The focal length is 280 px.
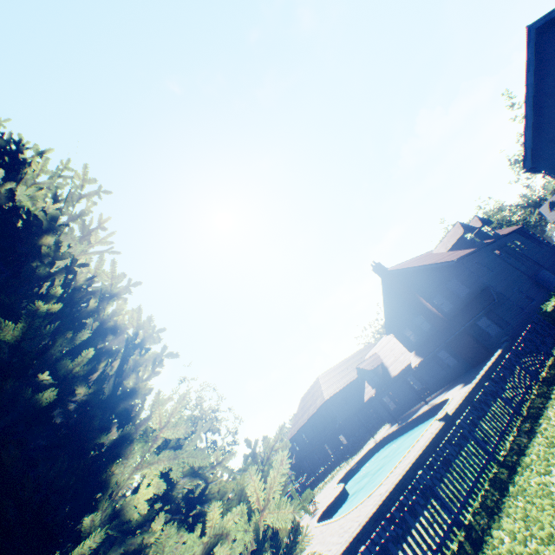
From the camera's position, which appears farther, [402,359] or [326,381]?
[326,381]

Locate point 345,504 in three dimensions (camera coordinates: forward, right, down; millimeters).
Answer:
(19766, 4849, 16152)

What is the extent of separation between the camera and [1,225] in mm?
3682

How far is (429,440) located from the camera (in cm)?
1116

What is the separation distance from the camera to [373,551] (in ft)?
18.9

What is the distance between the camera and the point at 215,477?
9.55 ft

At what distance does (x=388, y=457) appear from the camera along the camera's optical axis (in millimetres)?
26859

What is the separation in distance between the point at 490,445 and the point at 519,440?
793 millimetres

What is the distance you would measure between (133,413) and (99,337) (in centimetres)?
109

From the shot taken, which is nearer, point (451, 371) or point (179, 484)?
point (179, 484)

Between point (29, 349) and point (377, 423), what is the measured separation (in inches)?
1703

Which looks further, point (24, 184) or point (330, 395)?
point (330, 395)

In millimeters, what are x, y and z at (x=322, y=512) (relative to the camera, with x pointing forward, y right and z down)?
(18672, 3005, 15784)

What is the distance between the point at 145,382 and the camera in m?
3.65

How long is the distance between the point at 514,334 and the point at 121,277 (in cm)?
2692

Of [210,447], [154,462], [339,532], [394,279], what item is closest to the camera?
[154,462]

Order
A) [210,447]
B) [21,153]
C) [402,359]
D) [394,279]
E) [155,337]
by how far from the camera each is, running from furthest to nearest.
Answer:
[210,447] > [402,359] > [394,279] > [21,153] > [155,337]

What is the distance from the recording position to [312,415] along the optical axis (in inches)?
1770

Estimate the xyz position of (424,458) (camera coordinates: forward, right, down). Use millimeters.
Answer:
(10594, 5611, 6902)

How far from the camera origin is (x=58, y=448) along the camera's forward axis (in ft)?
7.71

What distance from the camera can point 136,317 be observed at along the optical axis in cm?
356

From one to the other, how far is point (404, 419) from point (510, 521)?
24.7 meters

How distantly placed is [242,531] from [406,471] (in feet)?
35.9
